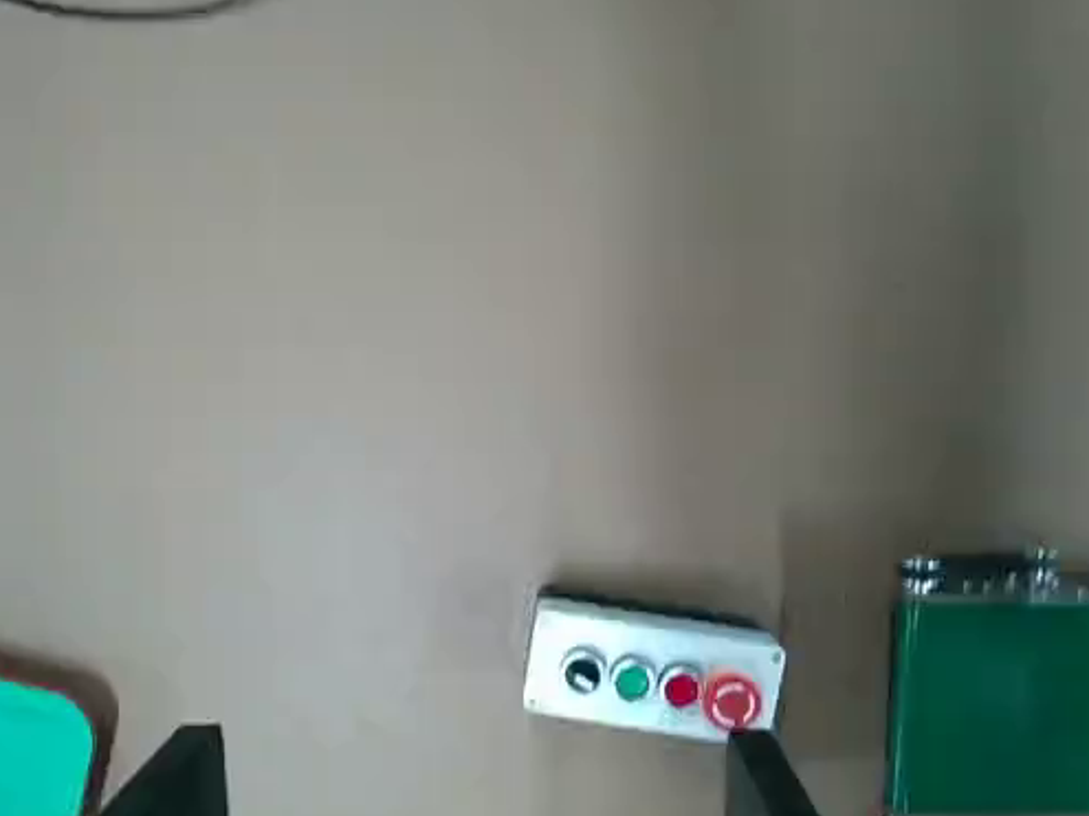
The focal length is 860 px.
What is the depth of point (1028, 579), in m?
0.59
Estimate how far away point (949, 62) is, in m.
0.60
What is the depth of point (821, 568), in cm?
63.6
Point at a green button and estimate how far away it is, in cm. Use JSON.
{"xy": [634, 682], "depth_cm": 56.8}
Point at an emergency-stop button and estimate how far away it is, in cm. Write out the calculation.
Location: (731, 696)
Edge pixels: (705, 701), (760, 701)
Span in pixels = 760 - 705 = 55 px
Physical span ≈ 3.6 cm
Distance = focal length * physical span / span in pixels = 860 * 3.6 / 55 = 56.3 cm
